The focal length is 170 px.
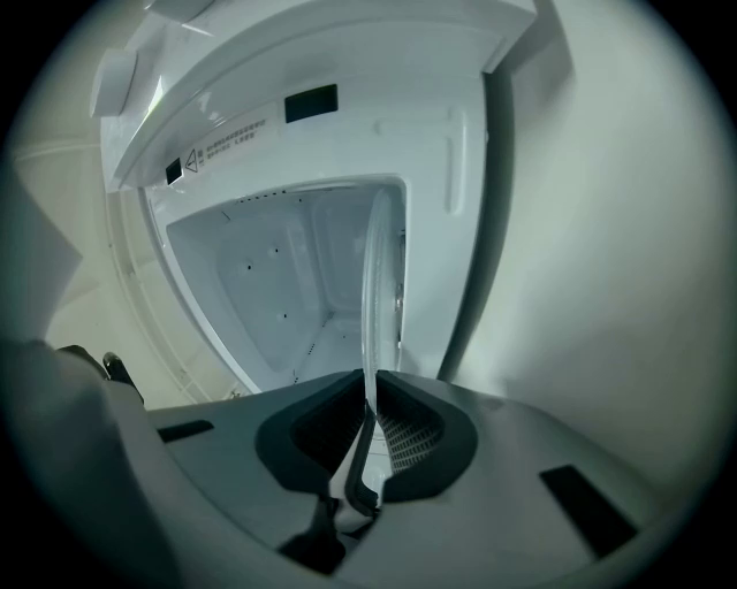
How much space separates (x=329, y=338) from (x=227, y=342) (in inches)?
9.01

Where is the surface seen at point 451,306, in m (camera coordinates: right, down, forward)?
(0.039, 0.008, 0.080)

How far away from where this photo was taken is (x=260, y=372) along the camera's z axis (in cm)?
19.7

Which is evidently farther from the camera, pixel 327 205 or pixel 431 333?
pixel 327 205

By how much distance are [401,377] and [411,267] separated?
62mm

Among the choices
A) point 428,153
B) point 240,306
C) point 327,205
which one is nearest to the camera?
point 428,153

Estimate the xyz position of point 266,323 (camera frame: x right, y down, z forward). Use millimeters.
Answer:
(-154, 50, 231)

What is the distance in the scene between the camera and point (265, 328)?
0.741 ft

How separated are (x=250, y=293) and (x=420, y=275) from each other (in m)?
0.219

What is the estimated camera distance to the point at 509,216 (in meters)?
0.063

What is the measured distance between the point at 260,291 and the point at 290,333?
0.337 ft

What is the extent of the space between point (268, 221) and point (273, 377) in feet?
0.749

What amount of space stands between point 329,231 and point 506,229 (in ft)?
0.993

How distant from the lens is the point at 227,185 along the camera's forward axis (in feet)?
0.205

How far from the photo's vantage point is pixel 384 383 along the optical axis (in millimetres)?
91

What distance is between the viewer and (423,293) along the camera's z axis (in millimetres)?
78

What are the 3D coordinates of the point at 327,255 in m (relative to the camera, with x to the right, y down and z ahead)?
(-0.090, -0.071, 0.349)

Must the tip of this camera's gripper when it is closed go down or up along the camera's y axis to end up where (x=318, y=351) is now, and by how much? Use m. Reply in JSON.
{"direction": "down", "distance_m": 0.070}

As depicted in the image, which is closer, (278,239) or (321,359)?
(278,239)

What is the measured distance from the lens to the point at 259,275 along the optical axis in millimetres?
220

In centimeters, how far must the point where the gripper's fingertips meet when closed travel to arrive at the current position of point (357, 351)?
25.0

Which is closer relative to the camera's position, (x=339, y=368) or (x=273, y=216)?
(x=273, y=216)

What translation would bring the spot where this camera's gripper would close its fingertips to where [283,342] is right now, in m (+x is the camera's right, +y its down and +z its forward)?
(-0.140, 0.035, 0.162)

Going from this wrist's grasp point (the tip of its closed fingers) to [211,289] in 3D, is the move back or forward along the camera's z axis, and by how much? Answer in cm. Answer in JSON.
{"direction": "forward", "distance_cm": 2.4}

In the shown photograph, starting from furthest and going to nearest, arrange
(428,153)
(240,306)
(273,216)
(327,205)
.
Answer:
(327,205), (273,216), (240,306), (428,153)

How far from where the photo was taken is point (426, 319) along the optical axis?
0.279 ft

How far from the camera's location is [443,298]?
3.06 inches
